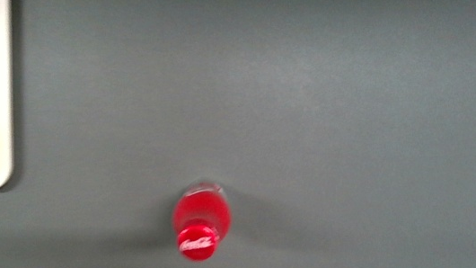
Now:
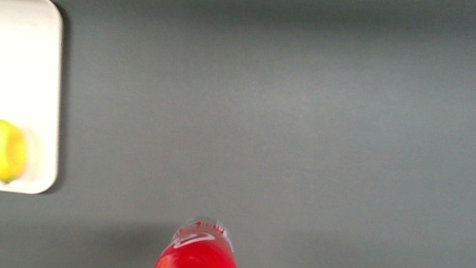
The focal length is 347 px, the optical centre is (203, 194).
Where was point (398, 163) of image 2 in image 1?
[418, 138]
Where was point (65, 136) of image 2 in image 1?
[20, 121]
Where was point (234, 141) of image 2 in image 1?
[222, 120]
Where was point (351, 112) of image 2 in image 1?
[360, 80]
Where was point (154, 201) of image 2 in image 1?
[130, 195]
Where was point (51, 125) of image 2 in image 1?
[4, 109]
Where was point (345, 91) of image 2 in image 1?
[351, 54]
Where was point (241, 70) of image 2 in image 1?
[226, 34]
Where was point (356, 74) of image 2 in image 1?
[363, 33]
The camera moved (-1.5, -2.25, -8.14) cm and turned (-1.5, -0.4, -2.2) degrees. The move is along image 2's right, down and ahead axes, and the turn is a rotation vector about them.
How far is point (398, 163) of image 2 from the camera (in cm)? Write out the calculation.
Match in image 1: (418, 138)
Lens distortion: small
Corrected for the turn = (418, 138) rotated by (1.5, 0.4, 2.2) degrees = (424, 137)
Disparity in x = 424 − 398 = 26 px
Pixels from centre = 424 − 203 = 221 px
Depth = (focal length × move right − pixels from centre × move ahead) / disparity = (347 × (-1.5) − 221 × (-8.14)) / 26 = (-520.5 − (-1798.94)) / 26 = 1278.44 / 26 = 49.2 cm
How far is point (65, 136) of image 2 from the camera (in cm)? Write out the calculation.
Match in image 1: (20, 121)
Lens distortion: small
Corrected for the turn = (20, 121) rotated by (1.5, 0.4, 2.2) degrees = (25, 105)
Disparity in x = 25 − 65 = -40 px
Pixels from centre = 25 − 203 = -178 px
Depth = (focal length × move right − pixels from centre × move ahead) / disparity = (347 × (-1.5) − (-178) × (-8.14)) / (-40) = (-520.5 − 1448.92) / (-40) = -1969.42 / (-40) = 49.2 cm
